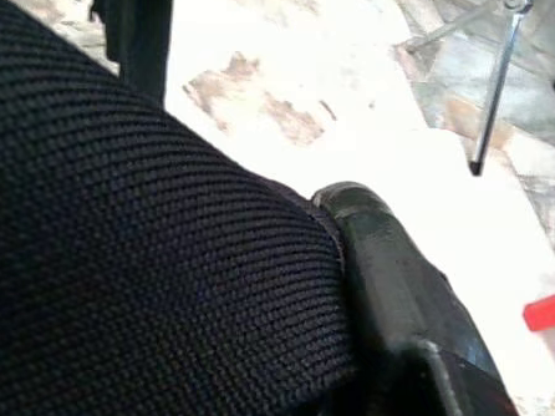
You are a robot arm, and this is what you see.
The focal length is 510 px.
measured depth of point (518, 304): 99 centimeters.
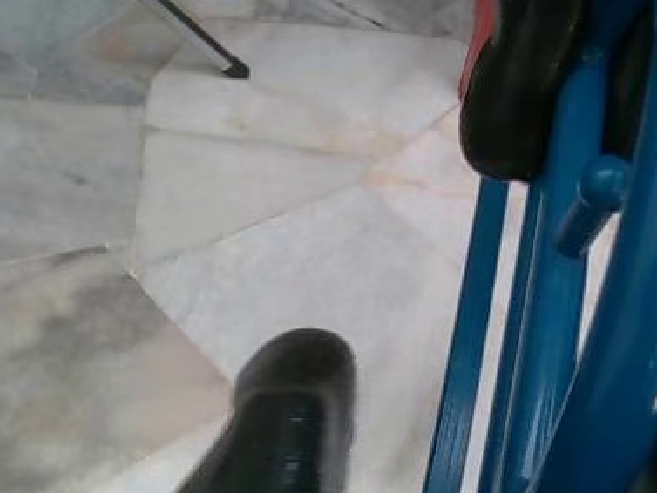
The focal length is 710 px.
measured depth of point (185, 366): 87 centimeters.
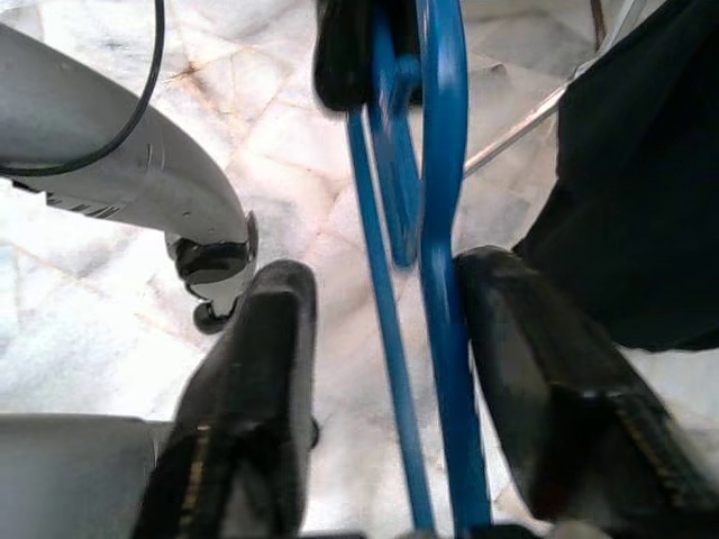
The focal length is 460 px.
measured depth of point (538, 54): 107 centimeters.
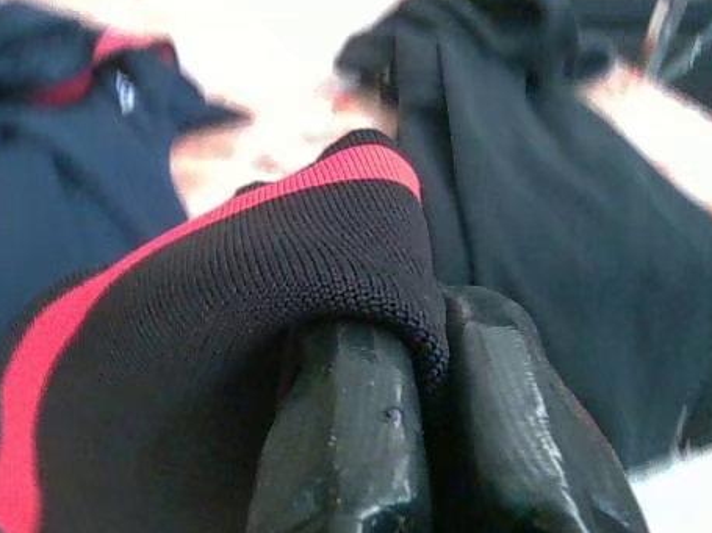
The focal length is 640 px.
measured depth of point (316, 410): 6 centimeters.
